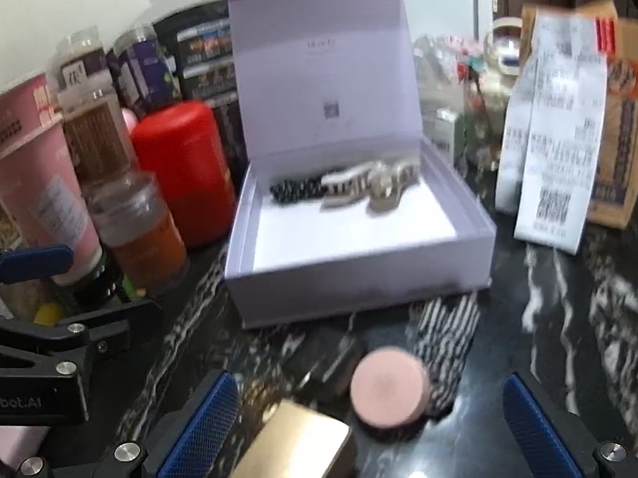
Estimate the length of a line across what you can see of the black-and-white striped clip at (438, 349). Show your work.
Real size ≈ 4.3 cm
Edge pixels: (410, 341), (466, 358)
Size in the image = √((466 − 410)² + (358 − 341)²) = 59 px
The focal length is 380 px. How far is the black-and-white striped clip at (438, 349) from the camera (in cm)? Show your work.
Distance from the camera = focal length × real size / size in the image = 380 × 4.3 / 59 = 27.7 cm
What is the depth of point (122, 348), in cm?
12.6
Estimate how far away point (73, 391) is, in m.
0.082
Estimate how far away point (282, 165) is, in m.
0.455
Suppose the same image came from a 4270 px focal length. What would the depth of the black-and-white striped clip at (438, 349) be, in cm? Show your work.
Distance from the camera = focal length × real size / size in the image = 4270 × 4.3 / 59 = 311.2 cm
